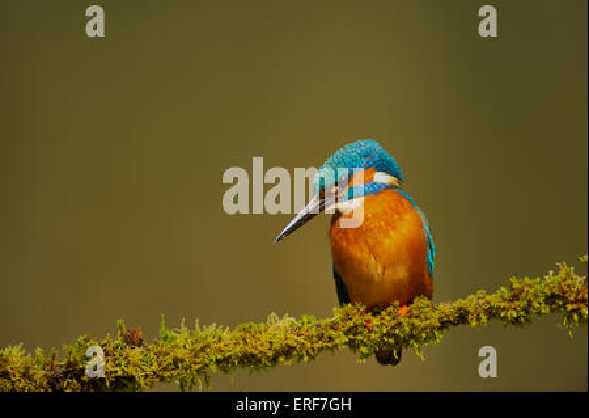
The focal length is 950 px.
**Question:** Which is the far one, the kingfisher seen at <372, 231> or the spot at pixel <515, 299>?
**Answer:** the kingfisher seen at <372, 231>

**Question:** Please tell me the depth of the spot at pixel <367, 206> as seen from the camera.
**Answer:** about 534 mm

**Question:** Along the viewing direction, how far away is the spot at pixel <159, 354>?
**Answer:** about 452 mm

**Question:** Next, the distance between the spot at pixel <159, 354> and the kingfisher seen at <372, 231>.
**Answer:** about 144 mm

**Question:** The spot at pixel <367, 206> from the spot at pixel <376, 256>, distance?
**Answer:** about 29 mm

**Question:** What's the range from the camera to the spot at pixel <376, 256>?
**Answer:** about 529 mm

